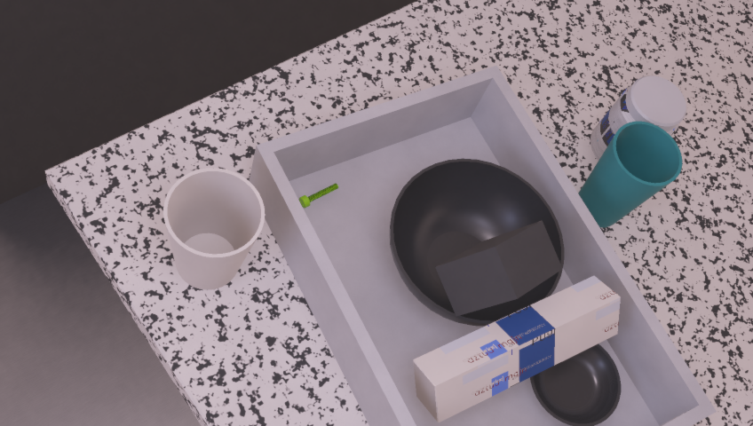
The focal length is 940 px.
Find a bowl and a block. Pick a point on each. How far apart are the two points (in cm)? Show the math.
Bowl: at (580, 388), depth ≈ 86.5 cm
Block: at (499, 269), depth ≈ 76.6 cm
Offset across the image ≈ 14.5 cm
Depth offset = 86.5 − 76.6 = 9.9 cm
Distance = √(offset across the image² + depth offset²) = √(14.5² + 9.9²) = 17.6 cm
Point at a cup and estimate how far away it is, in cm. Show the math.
Position in the image: (212, 224)
Edges: (203, 168), (230, 279)
Size in pixels = √((230 − 203)² + (279 − 168)²) = 114 px
Physical size ≈ 10.3 cm
Distance = focal length × physical size / size in pixels = 940 × 10.3 / 114 = 84.9 cm
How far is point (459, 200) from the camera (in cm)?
91.0
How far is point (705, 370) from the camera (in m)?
0.910
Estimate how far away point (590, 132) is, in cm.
101.0
